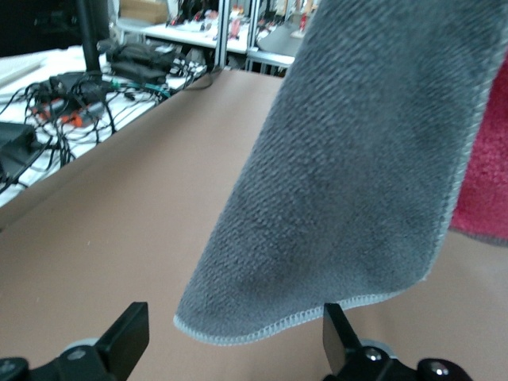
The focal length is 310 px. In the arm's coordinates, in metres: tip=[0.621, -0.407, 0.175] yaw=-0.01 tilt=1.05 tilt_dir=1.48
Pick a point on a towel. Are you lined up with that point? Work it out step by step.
Towel: pixel (336, 214)
Where the gripper would land, going straight down: (237, 310)
Error right in the image: about 0.043 m
Error up in the image: about 0.018 m
Image right, in the arm's axes = (cos(yaw), sin(yaw)) = (cos(-0.01), sin(-0.01)) = (1.000, -0.010)
Image up, in the arm's axes = (-sin(yaw), cos(yaw)) = (0.010, 1.000)
Move = error right * image right + error up * image up = 0.043 * (1.000, -0.010) + 0.018 * (0.010, 1.000) = (0.043, 0.018) m
Target = tip + move = (0.621, -0.407) + (0.043, 0.018) = (0.664, -0.389) m
Distance to move = sqrt(0.043^2 + 0.018^2) = 0.047 m
Lined up (within 0.02 m)? 0.047 >= 0.02, so no
